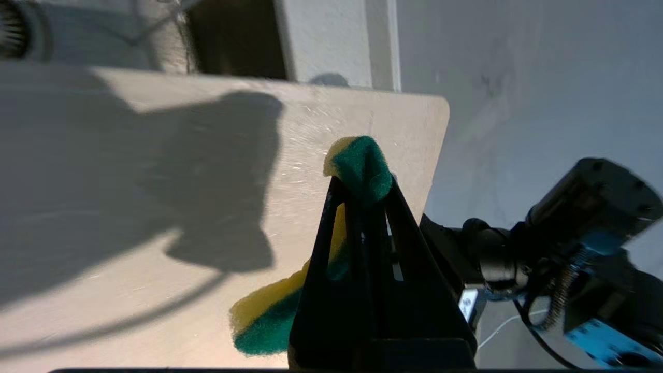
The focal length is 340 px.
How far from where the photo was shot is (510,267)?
0.253 m

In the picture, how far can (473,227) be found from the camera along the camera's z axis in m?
0.262

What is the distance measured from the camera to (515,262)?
10.05 inches

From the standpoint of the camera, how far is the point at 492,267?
237mm

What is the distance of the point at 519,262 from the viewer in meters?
0.256

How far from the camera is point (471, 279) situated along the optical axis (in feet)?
0.689
